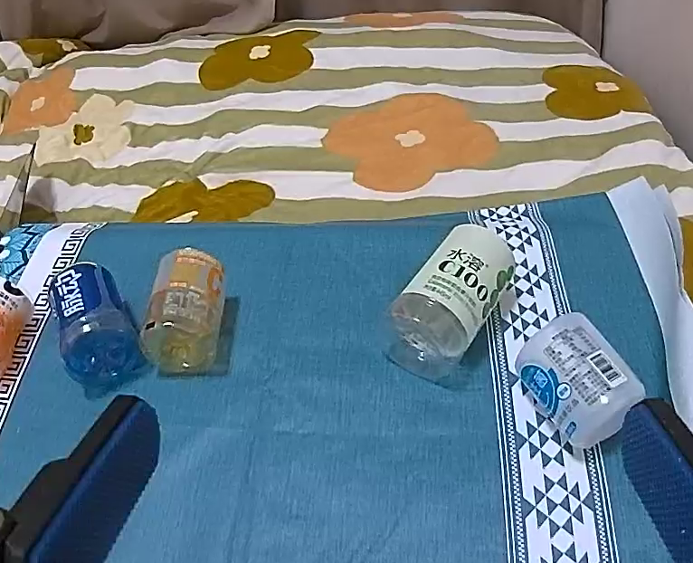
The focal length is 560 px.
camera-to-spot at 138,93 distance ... 112.9 centimetres
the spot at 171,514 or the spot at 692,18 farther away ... the spot at 692,18
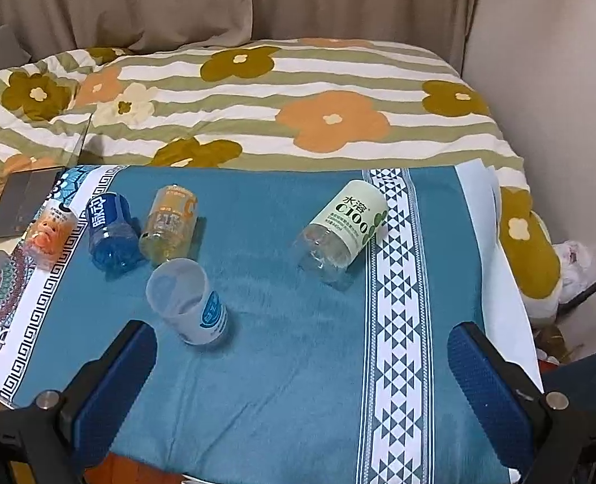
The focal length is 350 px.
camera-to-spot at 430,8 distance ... 115.0 centimetres
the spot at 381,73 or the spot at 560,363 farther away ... the spot at 381,73
